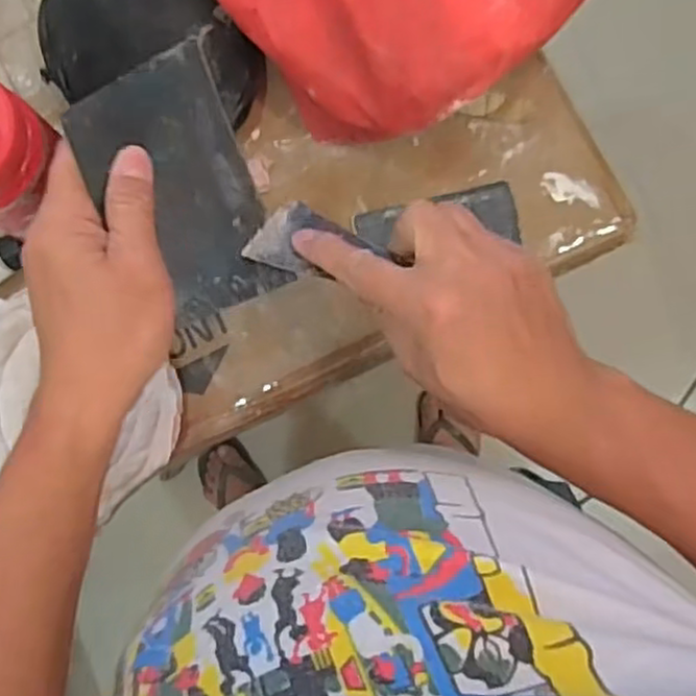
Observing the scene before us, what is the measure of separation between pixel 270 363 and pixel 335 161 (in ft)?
0.525

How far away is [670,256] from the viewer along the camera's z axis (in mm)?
1704

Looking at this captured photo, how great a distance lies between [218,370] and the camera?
0.563 meters

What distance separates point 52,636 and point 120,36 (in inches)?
15.49

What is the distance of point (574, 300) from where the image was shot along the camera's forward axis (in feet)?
6.176

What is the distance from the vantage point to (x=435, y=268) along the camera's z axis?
38.7cm

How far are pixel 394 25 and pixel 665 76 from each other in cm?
132.2

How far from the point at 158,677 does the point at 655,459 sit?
0.803ft

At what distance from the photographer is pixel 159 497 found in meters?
1.384

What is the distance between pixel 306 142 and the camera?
1.876ft

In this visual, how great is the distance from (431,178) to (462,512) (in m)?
0.297

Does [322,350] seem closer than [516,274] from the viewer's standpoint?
No

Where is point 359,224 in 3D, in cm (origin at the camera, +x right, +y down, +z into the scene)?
(0.6, -9.0, 55.8)

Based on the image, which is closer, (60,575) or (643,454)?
(60,575)

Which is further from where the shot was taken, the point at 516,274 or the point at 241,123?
the point at 241,123

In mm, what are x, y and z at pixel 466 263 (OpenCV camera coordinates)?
(57, -43, 388)

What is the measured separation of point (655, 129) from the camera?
5.412 ft

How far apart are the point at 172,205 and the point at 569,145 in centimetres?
30.6

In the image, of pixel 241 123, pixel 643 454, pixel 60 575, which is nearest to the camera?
pixel 60 575

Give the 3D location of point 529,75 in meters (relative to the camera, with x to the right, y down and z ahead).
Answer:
(0.127, -0.196, 0.562)

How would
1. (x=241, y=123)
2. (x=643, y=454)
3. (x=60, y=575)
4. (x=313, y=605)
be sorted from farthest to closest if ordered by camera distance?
(x=241, y=123) > (x=643, y=454) > (x=60, y=575) > (x=313, y=605)

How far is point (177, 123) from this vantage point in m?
0.399

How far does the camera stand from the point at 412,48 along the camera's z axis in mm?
475
